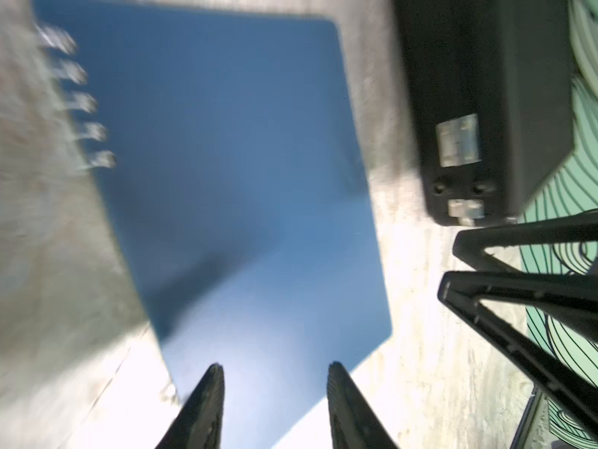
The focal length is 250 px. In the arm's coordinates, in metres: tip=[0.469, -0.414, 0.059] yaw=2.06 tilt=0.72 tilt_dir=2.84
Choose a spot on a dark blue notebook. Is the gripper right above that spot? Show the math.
Dark blue notebook: at (233, 189)
Going straight down, the gripper lands at: (230, 330)
Error right in the picture ≈ 0.000 m
Error up in the picture ≈ 0.070 m
Picture right, in the arm's axes = (cos(yaw), sin(yaw)) = (cos(2.06), sin(2.06)) = (-0.470, 0.883)
Picture up, in the arm's axes = (-sin(yaw), cos(yaw)) = (-0.883, -0.470)
Move = error right × picture right + error up × picture up = 0.000 × (-0.470, 0.883) + 0.070 × (-0.883, -0.470) = (-0.062, -0.033) m
Target = tip + move = (0.469, -0.414) + (-0.062, -0.033) = (0.407, -0.447) m
Length of the move = √((-0.062)² + (-0.033)²) = 0.070 m
Lined up (within 0.02 m)? 0.070 ≥ 0.02, so no
